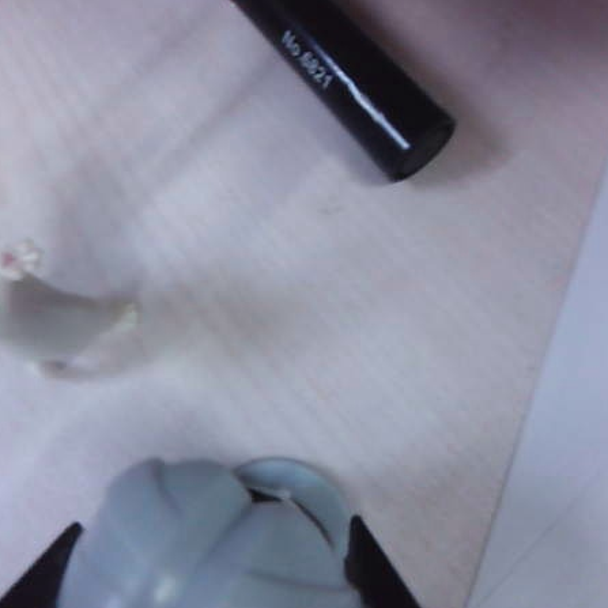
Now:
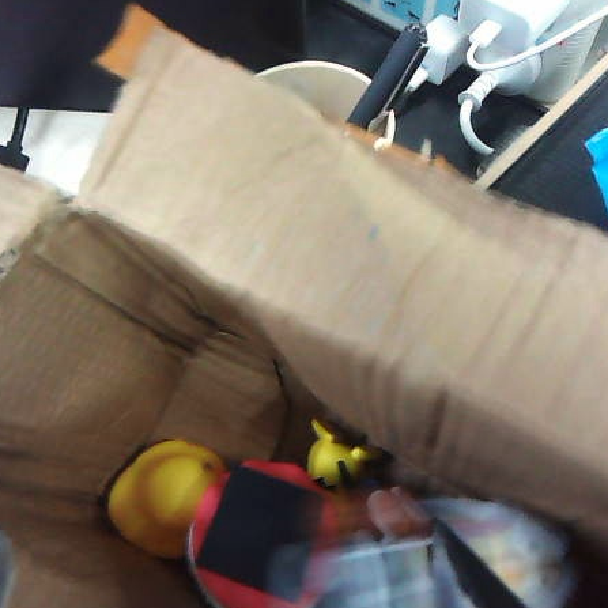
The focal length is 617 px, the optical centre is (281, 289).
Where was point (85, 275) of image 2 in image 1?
out of view
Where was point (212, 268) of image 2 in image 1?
out of view
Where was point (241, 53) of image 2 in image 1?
out of view
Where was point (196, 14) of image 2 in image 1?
out of view
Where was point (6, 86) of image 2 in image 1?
out of view
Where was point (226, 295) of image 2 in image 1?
out of view
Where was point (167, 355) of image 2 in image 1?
out of view
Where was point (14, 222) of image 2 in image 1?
out of view
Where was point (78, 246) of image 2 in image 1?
out of view
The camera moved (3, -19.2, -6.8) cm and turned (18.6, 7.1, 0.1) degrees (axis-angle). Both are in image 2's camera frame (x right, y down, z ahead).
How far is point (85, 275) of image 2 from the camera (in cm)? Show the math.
In image 1: out of view, so can't triangulate
Depth ≈ 19.5 cm
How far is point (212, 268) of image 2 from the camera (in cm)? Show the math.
In image 1: out of view, so can't triangulate
Depth ≈ 16.1 cm
